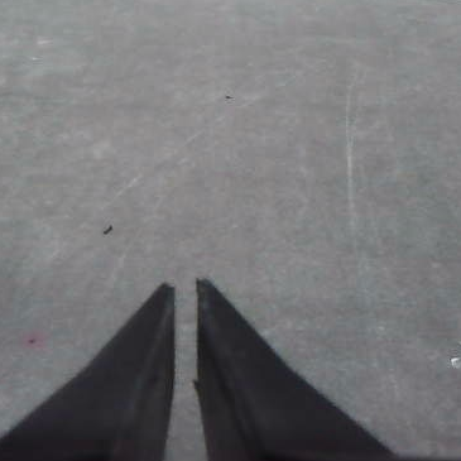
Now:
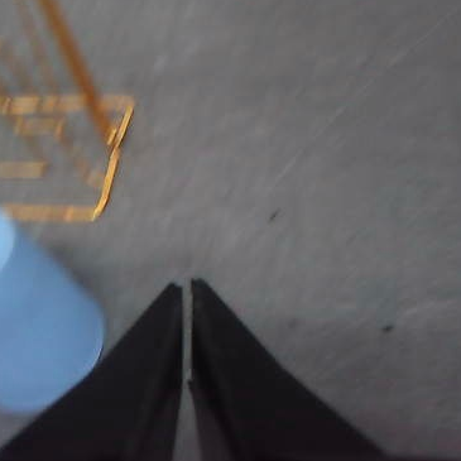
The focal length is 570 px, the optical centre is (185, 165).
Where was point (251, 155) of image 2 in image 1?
[89, 170]
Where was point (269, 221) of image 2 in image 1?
[101, 235]
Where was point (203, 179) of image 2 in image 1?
[25, 191]
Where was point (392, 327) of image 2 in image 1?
hidden
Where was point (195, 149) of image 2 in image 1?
[20, 161]
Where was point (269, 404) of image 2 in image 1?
on the gripper
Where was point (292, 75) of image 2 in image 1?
[145, 103]
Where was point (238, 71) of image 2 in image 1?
[85, 95]
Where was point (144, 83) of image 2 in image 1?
out of view
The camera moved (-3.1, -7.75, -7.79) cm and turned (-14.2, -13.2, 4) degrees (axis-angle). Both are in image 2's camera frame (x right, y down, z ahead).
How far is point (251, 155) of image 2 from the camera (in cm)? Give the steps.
Same point in image 1: (89, 170)
Lens distortion: small
Corrected for the turn = (89, 170) rotated by (14.2, 13.2, -4) degrees = (217, 29)
Shift in y = 29 - 155 = -126 px
Pixels from centre = 29 - 165 = -136 px
Depth = (focal length * move down - pixels from centre * move ahead) / shift = (570 * (-7.75) - (-136) * (-7.79)) / (-126) = (-4417.5 - 1059.44) / (-126) = -5476.94 / (-126) = 43.5 cm
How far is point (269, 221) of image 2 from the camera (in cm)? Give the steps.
Same point in image 1: (101, 235)
Lens distortion: small
Corrected for the turn = (101, 235) rotated by (14.2, 13.2, -4) degrees = (234, 94)
Shift in y = 94 - 221 = -127 px
Pixels from centre = 94 - 165 = -71 px
Depth = (focal length * move down - pixels from centre * move ahead) / shift = (570 * (-7.75) - (-71) * (-7.79)) / (-127) = (-4417.5 - 553.09) / (-127) = -4970.59 / (-127) = 39.1 cm
